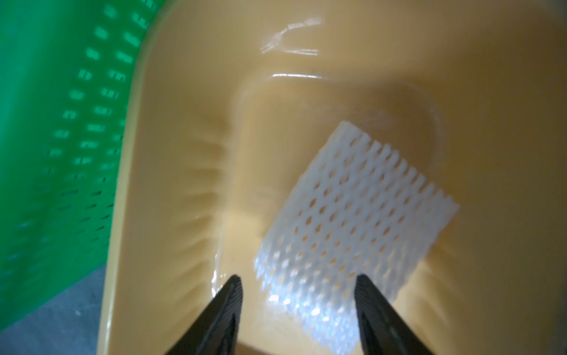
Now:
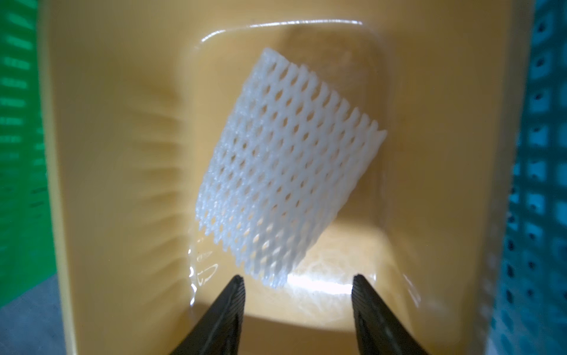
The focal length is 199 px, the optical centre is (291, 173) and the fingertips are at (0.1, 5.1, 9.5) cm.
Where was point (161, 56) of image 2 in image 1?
[225, 91]
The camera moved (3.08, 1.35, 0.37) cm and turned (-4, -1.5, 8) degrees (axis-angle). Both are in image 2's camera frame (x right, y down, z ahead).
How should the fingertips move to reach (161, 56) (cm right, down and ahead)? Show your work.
In image 1: (225, 91)
Lens distortion: small
Without the rotation = (225, 91) rotated by (4, 1.5, -8) degrees = (217, 85)
Parallax in x = 217 - 161 = 56 px
Pixels from centre = 217 - 291 = -74 px
Depth = (focal length · move right - pixels from centre · move ahead) / parallax = (199 · 3.08 - (-74) · 0.37) / 56 = (612.92 - (-27.38)) / 56 = 640.3 / 56 = 11.4 cm
Right of the camera ≈ -7.5 cm
Down from the camera ≈ -6.2 cm
Offset = (right, down, depth) - fingertips = (-7.5, -6.2, 11.4) - (0.1, 5.1, 9.5) = (-7.6, -11.3, 1.9) cm
Would closing now pinch that exact spot? no
